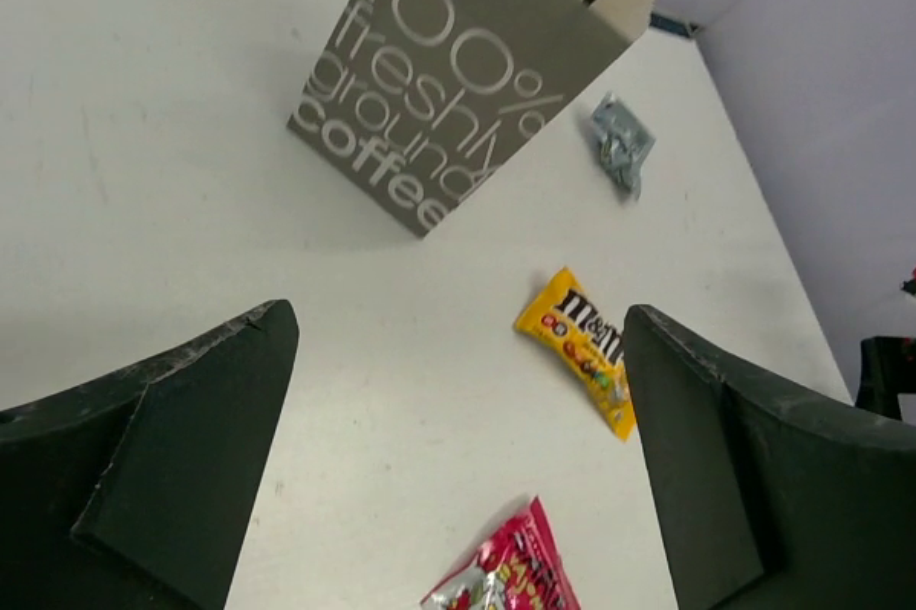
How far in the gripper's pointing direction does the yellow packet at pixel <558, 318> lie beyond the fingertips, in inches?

Approximately 6.6in

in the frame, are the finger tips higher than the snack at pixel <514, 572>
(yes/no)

Yes

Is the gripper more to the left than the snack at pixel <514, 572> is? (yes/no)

Yes

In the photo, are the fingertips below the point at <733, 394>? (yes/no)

No

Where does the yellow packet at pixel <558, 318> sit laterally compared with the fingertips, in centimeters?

Right: 6.6cm

